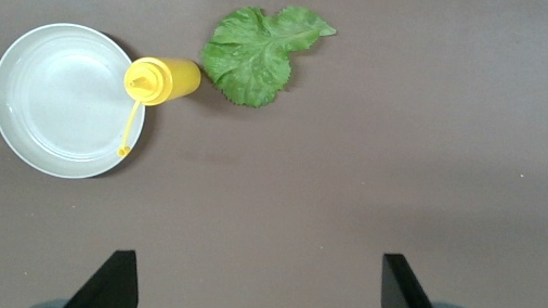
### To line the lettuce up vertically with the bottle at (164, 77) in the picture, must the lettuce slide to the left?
yes

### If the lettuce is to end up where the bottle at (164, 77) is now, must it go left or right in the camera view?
left

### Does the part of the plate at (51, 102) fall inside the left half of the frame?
yes

